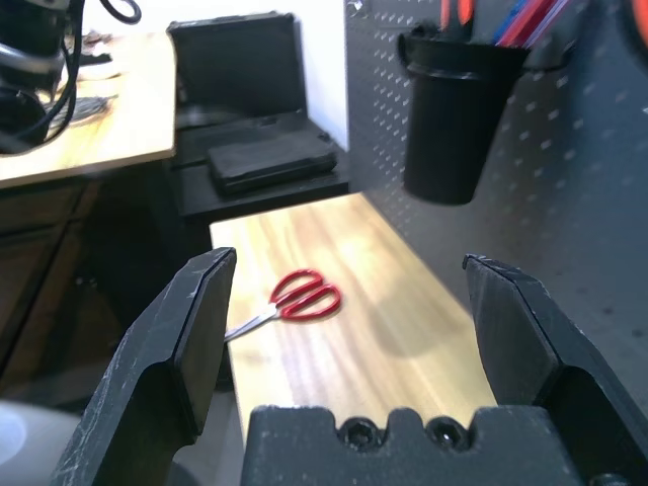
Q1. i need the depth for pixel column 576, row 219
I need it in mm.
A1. about 311 mm

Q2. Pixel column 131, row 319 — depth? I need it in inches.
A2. about 41.4 in

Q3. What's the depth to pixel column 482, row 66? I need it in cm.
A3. about 25.9 cm

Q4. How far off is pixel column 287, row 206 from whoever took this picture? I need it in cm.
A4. about 106.0 cm

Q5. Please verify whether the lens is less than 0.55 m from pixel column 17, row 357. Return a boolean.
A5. false

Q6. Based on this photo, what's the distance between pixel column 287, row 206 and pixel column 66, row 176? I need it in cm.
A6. about 51.0 cm

